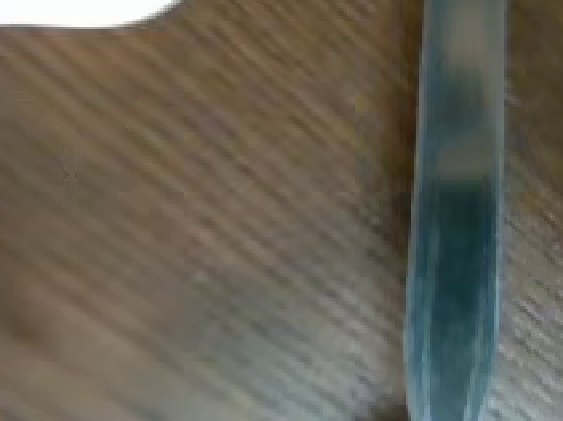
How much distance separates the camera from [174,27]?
9.8 cm

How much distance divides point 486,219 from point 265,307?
30 mm

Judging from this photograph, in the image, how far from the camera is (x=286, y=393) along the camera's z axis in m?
0.116

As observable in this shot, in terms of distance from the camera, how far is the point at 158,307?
4.39 inches

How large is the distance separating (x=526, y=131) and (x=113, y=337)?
5.8 centimetres

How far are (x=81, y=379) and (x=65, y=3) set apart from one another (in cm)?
4.8

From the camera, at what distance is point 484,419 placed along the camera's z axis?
118mm

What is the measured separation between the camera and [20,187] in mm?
105

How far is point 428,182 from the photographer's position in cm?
10.5

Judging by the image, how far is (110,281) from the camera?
11.0cm

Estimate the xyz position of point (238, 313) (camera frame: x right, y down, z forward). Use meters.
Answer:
(-0.005, 0.013, 0.112)

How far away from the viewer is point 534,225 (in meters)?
0.108

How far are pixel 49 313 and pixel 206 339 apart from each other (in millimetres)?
20

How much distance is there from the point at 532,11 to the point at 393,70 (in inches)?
0.69

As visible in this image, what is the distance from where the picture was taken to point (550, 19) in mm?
98

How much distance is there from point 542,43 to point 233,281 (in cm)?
4.8

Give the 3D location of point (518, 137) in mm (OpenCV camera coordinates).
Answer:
(29, -9, 103)

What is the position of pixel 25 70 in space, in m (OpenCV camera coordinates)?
(-0.029, -0.016, 0.100)
